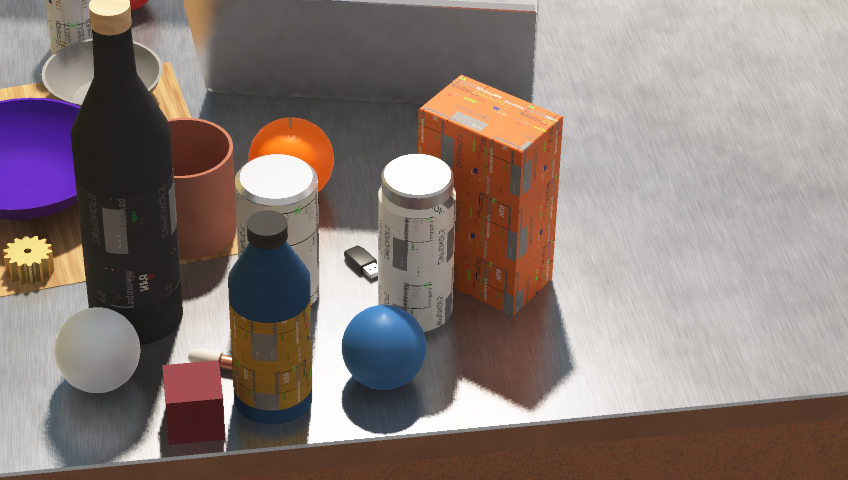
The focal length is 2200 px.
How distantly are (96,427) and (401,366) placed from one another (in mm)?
240

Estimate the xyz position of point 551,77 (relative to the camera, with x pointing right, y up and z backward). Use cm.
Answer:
(12.0, 15.3, -207.9)

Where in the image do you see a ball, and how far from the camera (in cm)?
(97, 350), 168.8 cm

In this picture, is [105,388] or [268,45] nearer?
[105,388]

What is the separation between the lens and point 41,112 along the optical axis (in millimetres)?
1968

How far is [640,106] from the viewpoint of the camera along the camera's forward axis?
2.045m

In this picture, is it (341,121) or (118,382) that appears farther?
(341,121)

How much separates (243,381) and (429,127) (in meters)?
0.252

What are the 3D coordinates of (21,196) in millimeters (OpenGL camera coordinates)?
(-350, 38, -1917)

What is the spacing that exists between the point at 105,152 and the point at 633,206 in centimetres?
50.3

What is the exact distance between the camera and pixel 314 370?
5.763 ft

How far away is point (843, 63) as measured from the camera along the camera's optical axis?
2.105 metres

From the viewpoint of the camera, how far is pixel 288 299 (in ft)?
5.361

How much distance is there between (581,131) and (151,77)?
1.309 feet

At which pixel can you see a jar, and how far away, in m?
[417, 238], 1.724 m

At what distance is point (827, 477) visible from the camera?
2.807 m

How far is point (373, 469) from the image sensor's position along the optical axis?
280.5cm

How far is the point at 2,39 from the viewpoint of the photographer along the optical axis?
211.3 centimetres

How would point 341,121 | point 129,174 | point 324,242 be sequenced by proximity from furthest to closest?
point 341,121, point 324,242, point 129,174
